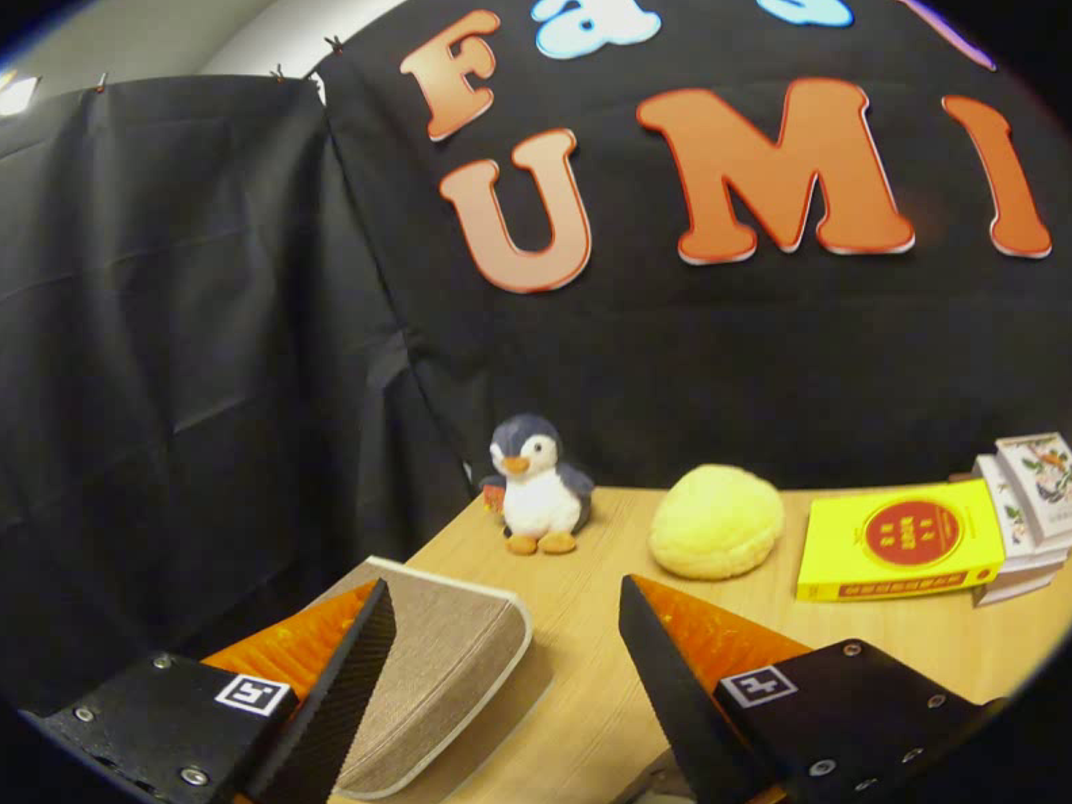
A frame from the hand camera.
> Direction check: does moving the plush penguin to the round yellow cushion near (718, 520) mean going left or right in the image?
right
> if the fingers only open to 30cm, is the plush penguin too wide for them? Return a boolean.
false
